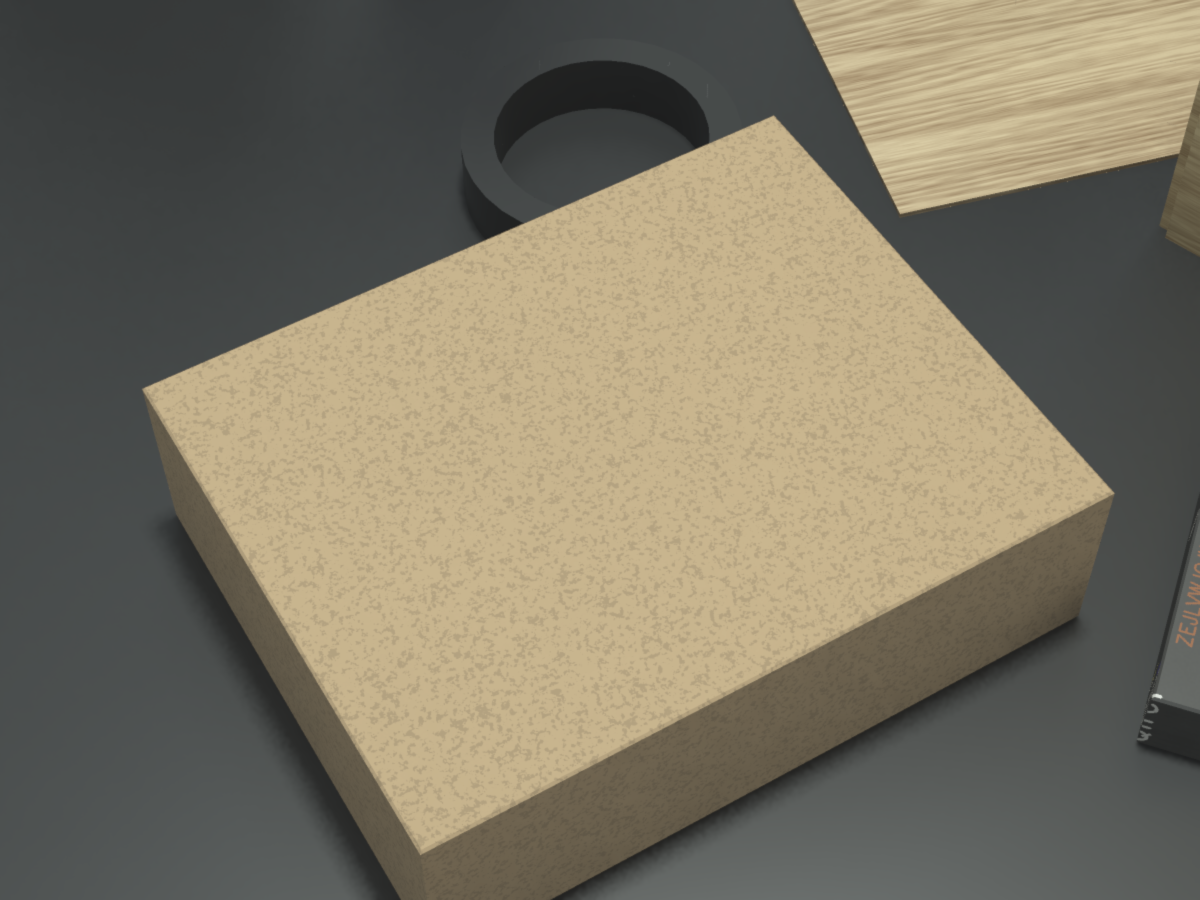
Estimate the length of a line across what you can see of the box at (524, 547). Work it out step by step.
True size ≈ 23.3 cm
Endpoints: (274, 682), (954, 316)
Size in pixels = √((954 - 274)² + (682 - 316)²) = 772 px
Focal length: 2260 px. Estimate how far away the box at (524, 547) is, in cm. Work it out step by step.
Distance from the camera = focal length · true size / size in pixels = 2260 · 23.3 / 772 = 68.2 cm
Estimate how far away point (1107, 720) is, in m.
0.68
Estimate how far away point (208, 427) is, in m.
0.66
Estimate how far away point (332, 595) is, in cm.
62.8
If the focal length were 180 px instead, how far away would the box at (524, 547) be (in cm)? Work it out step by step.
Distance from the camera = focal length · true size / size in pixels = 180 · 23.3 / 772 = 5.4 cm
